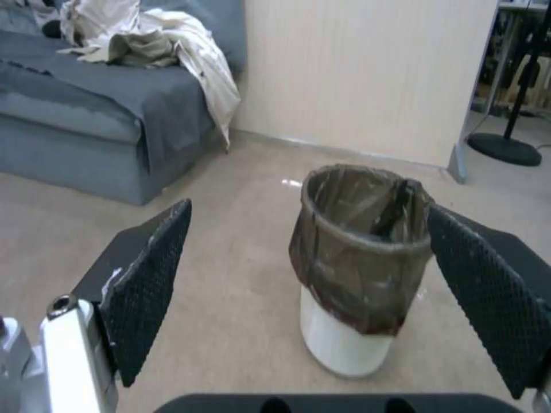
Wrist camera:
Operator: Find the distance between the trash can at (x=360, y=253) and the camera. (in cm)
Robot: 42.2 centimetres
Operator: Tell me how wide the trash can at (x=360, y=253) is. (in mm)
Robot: 225 millimetres
